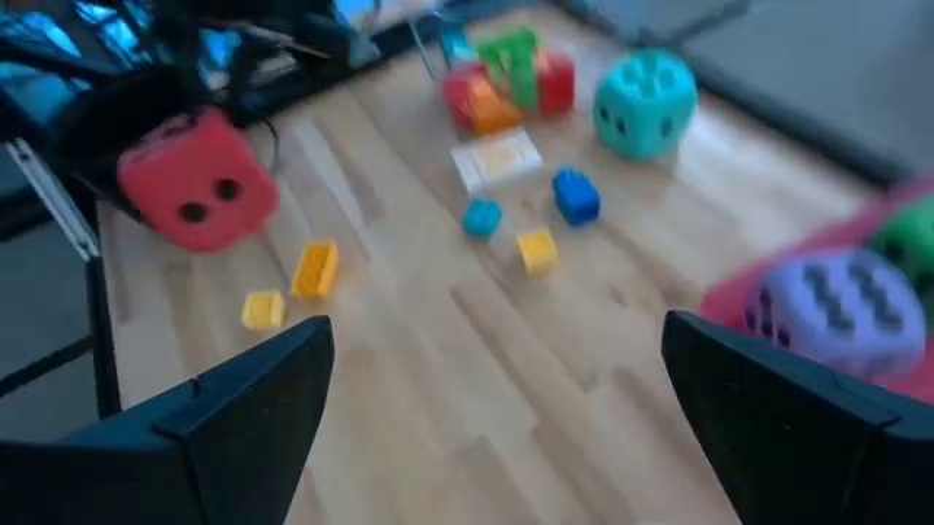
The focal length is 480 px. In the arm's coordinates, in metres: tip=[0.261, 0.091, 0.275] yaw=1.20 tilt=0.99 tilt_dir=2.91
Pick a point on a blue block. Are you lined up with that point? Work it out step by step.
Blue block: at (575, 191)
Where the gripper would land if it went straight down: (563, 513)
Error right in the image: about 0.048 m
Error up in the image: about 0.283 m
Image right, in the arm's axes = (cos(yaw), sin(yaw)) = (cos(1.20), sin(1.20)) = (0.362, 0.932)
Image up, in the arm's axes = (-sin(yaw), cos(yaw)) = (-0.932, 0.362)
Move = error right * image right + error up * image up = 0.048 * (0.362, 0.932) + 0.283 * (-0.932, 0.362) = (-0.246, 0.147) m
Target = tip + move = (0.261, 0.091) + (-0.246, 0.147) = (0.015, 0.238) m
Length of the move = sqrt((-0.246)^2 + 0.147^2) = 0.287 m
Lined up (within 0.02 m)? 0.287 >= 0.02, so no
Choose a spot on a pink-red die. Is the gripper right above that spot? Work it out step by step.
Pink-red die: at (196, 183)
Where the gripper would land if it went straight down: (563, 513)
Error right in the image: about -0.216 m
Error up in the image: about 0.180 m
Image right, in the arm's axes = (cos(yaw), sin(yaw)) = (cos(1.20), sin(1.20)) = (0.362, 0.932)
Image up, in the arm's axes = (-sin(yaw), cos(yaw)) = (-0.932, 0.362)
Move = error right * image right + error up * image up = -0.216 * (0.362, 0.932) + 0.180 * (-0.932, 0.362) = (-0.246, -0.136) m
Target = tip + move = (0.261, 0.091) + (-0.246, -0.136) = (0.015, -0.045) m
Length of the move = sqrt((-0.246)^2 + (-0.136)^2) = 0.281 m
Lined up (within 0.02 m)? 0.281 >= 0.02, so no
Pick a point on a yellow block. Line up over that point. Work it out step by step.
Yellow block: at (315, 270)
Where the gripper would land if it went straight down: (563, 513)
Error right in the image: about -0.221 m
Error up in the image: about 0.224 m
Image right, in the arm's axes = (cos(yaw), sin(yaw)) = (cos(1.20), sin(1.20)) = (0.362, 0.932)
Image up, in the arm's axes = (-sin(yaw), cos(yaw)) = (-0.932, 0.362)
Move = error right * image right + error up * image up = -0.221 * (0.362, 0.932) + 0.224 * (-0.932, 0.362) = (-0.289, -0.125) m
Target = tip + move = (0.261, 0.091) + (-0.289, -0.125) = (-0.028, -0.034) m
Length of the move = sqrt((-0.289)^2 + (-0.125)^2) = 0.315 m
Lined up before the move (within 0.02 m)? 0.315 >= 0.02, so no
